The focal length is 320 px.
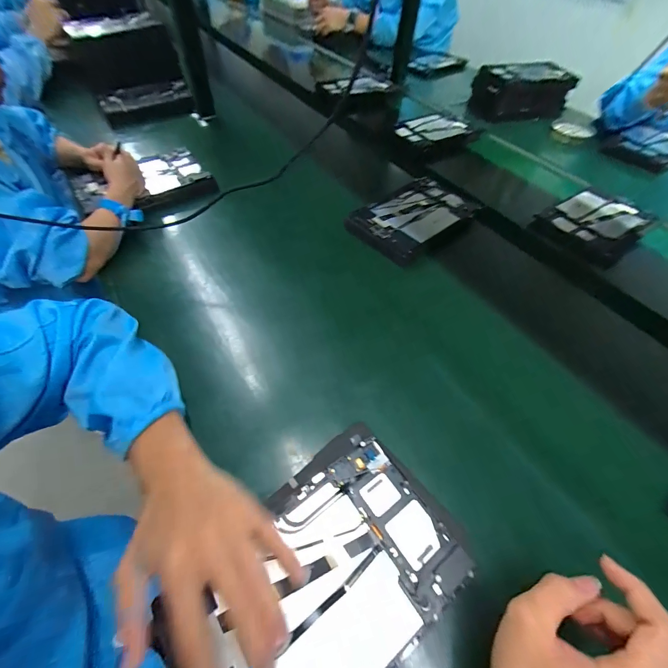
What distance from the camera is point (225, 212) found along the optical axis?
676mm

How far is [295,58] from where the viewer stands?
1.699 metres

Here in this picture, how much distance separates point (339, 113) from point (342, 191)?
0.411m

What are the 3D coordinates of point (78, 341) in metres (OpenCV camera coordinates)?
(-0.268, 0.008, 0.331)

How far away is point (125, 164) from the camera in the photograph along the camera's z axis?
1.918 feet

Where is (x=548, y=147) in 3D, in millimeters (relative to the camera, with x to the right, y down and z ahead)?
(666, -579, 982)

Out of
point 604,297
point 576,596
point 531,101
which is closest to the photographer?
point 576,596

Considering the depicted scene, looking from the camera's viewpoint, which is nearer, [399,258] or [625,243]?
[399,258]

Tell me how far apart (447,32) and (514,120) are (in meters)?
0.948

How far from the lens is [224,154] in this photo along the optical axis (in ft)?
2.851

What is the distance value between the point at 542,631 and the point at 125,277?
65.8cm

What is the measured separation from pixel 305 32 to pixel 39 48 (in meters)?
1.129

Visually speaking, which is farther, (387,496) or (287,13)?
(287,13)

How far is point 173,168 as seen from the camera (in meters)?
0.664

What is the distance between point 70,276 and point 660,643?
72.4 cm

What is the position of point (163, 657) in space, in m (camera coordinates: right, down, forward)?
(-0.178, 0.338, 0.331)

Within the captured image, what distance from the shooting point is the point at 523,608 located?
0.782 feet

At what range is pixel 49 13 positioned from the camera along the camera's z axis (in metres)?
0.933

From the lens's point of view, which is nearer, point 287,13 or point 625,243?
point 625,243

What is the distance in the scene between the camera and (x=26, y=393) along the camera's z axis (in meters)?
0.286

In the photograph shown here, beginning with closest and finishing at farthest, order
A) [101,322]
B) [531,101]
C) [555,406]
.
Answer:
[101,322], [555,406], [531,101]

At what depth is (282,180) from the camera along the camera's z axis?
3.703ft

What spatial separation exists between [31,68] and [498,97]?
1.276m
